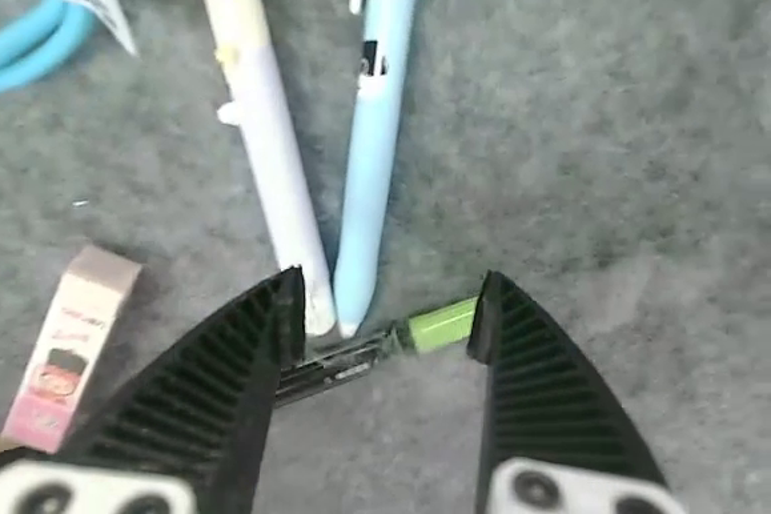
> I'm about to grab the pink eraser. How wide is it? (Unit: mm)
About 16 millimeters.
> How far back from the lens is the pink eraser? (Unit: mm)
Roughly 156 millimeters from the viewpoint.
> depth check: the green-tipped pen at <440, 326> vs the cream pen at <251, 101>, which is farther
The green-tipped pen, it's more distant.
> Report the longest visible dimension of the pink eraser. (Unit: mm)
I make the pink eraser about 59 millimeters.
